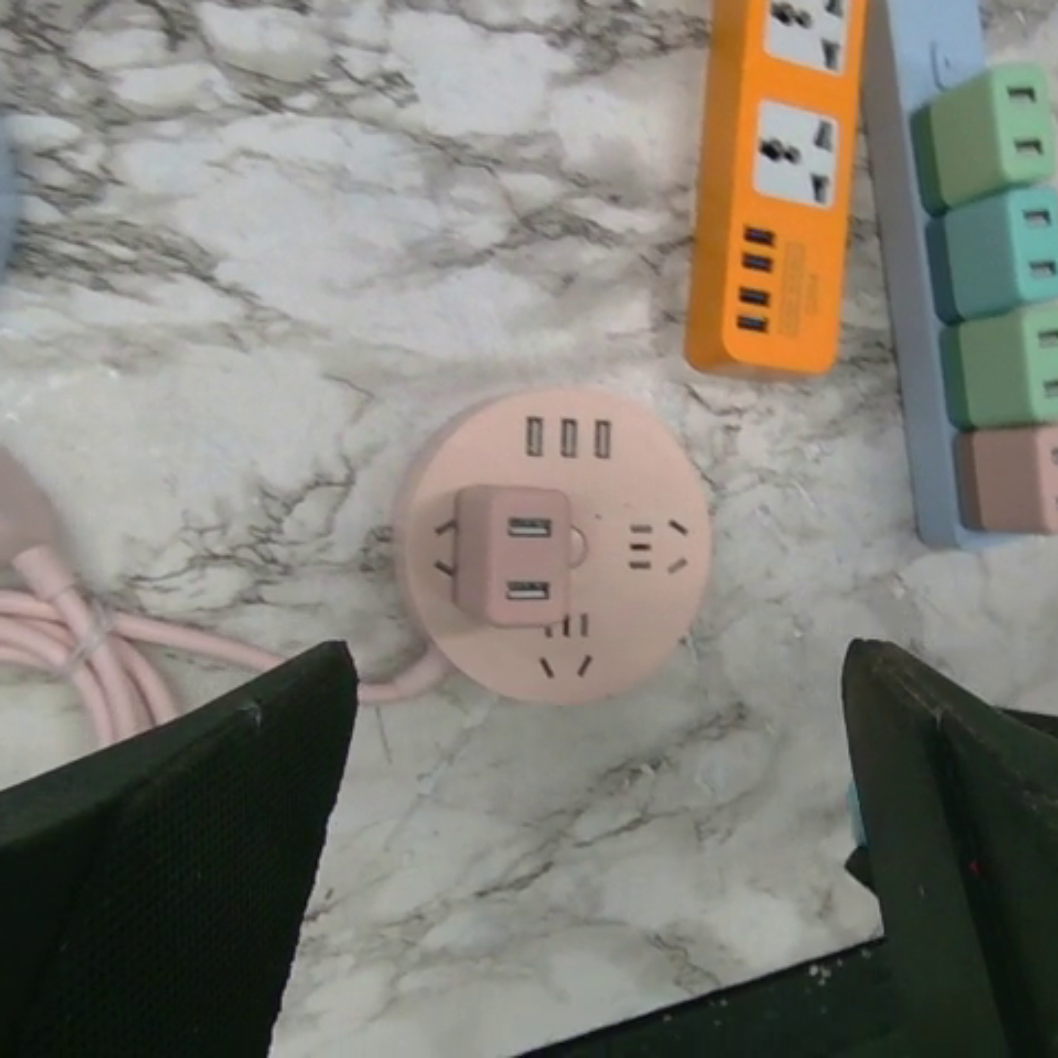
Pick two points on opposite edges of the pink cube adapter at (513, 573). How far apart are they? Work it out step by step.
Physical size ≈ 4.0 cm
Endpoints: (511, 627), (518, 486)
Size in the image = √((518 − 511)² + (627 − 486)²) = 141 px
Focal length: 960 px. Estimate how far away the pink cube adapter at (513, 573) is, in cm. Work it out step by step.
Depth = focal length × physical size ÷ size in the image = 960 × 4.0 ÷ 141 = 27.2 cm
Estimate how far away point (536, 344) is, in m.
0.346
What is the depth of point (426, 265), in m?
0.330
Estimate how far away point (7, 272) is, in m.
0.283
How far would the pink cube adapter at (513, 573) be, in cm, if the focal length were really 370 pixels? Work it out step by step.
Depth = focal length × physical size ÷ size in the image = 370 × 4.0 ÷ 141 = 10.5 cm
